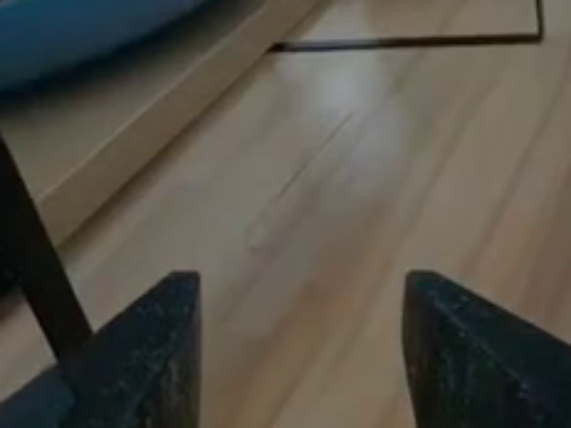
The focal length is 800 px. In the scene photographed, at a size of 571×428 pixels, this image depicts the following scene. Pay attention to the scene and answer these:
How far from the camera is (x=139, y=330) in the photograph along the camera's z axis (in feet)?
0.28

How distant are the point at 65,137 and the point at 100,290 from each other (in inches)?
8.89

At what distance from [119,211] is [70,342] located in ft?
0.97

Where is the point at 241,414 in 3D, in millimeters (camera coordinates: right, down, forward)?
(-18, 77, 313)

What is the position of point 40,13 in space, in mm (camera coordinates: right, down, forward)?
(-58, -47, 184)

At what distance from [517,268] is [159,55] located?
7.66 inches

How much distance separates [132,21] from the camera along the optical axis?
20.1 cm

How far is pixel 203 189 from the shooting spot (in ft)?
1.51

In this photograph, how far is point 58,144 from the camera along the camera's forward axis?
18.6cm

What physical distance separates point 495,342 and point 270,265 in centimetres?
30.5

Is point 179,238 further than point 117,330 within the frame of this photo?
Yes

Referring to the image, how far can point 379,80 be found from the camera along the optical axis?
52.3 centimetres

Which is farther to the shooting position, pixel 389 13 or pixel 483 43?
pixel 389 13

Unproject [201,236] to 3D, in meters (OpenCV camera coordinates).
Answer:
(-0.045, 0.011, 0.422)

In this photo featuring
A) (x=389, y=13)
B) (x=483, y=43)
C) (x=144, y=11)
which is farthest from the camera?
(x=389, y=13)

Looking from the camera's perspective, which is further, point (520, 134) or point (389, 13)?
point (389, 13)

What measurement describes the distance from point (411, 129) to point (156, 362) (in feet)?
1.30

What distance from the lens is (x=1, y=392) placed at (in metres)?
0.35

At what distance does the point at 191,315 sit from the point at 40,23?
11.9 centimetres

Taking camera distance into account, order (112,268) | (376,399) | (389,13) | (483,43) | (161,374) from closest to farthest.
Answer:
(161,374)
(376,399)
(112,268)
(483,43)
(389,13)

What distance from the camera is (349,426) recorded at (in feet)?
0.97

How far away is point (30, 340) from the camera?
1.265 feet

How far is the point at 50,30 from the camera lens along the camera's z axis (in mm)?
189
